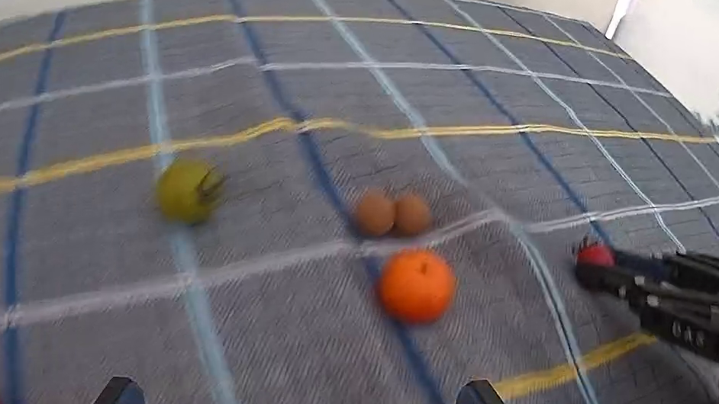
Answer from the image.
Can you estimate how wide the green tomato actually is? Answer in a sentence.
The true width of the green tomato is 3.7 centimeters.
